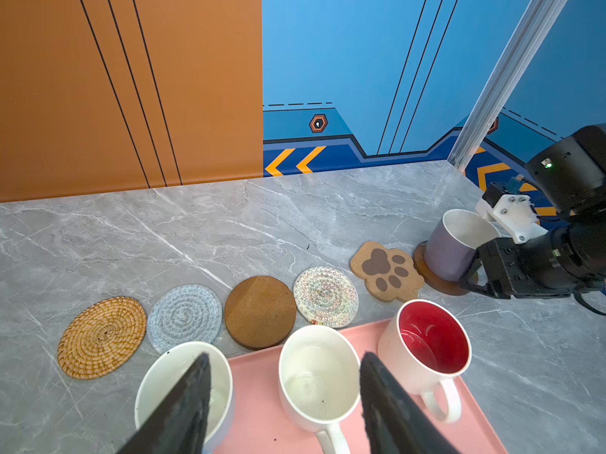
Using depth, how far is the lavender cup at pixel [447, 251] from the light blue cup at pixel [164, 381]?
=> Roughly 42.1 cm
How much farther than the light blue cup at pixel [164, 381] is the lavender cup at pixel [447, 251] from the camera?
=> Roughly 18.1 cm
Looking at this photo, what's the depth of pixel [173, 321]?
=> Roughly 36.1 cm
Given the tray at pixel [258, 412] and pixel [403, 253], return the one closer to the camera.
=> The tray at pixel [258, 412]
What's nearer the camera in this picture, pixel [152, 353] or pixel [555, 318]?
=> Pixel [152, 353]
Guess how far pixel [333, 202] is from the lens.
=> Roughly 58.9 cm
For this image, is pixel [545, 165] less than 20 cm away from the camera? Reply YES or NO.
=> NO
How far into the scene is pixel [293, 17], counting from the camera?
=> Roughly 45.7 cm
